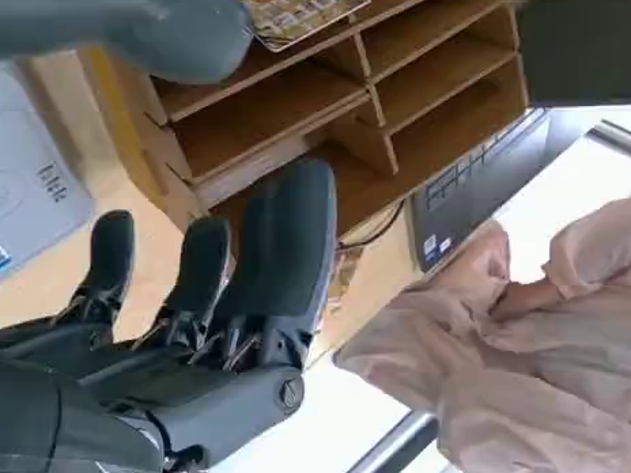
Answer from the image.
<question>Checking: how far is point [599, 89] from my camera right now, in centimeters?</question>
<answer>approx. 33.9 cm</answer>
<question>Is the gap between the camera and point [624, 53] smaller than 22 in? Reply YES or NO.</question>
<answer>YES</answer>
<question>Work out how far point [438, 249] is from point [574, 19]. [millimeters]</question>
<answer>approx. 298 mm</answer>
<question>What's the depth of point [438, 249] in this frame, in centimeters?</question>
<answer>approx. 68.5 cm</answer>
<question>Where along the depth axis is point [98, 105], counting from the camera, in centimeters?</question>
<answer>approx. 31.2 cm</answer>
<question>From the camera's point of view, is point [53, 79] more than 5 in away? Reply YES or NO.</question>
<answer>YES</answer>
